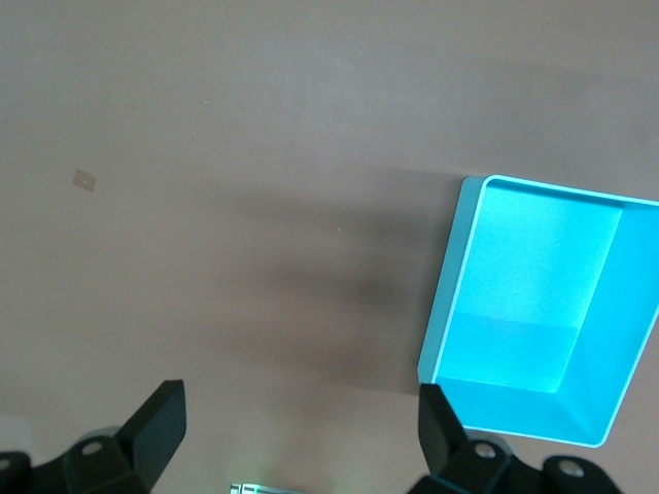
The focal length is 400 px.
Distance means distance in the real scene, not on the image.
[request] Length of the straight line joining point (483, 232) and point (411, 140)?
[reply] 15.9 centimeters
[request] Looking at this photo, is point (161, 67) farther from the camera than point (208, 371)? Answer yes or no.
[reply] no
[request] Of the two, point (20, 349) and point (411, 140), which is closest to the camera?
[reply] point (411, 140)
